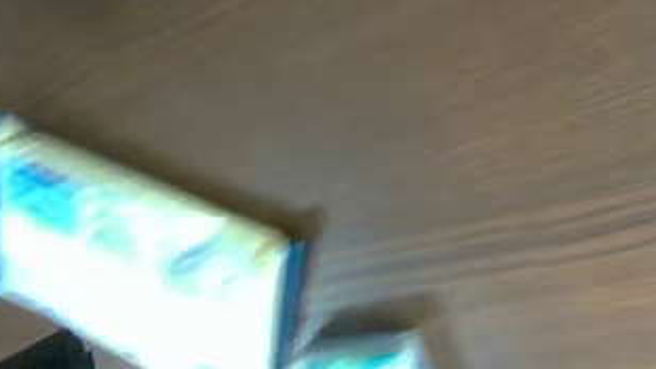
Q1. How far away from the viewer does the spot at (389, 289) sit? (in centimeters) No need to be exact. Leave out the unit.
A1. 38

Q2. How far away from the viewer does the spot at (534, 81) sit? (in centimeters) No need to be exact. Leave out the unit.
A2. 29

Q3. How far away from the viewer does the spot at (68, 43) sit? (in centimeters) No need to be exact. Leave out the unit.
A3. 43

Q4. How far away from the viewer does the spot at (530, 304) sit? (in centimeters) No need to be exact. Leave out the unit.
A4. 34

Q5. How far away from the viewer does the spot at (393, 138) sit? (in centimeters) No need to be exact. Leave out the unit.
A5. 34

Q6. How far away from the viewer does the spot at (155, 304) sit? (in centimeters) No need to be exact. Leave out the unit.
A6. 43

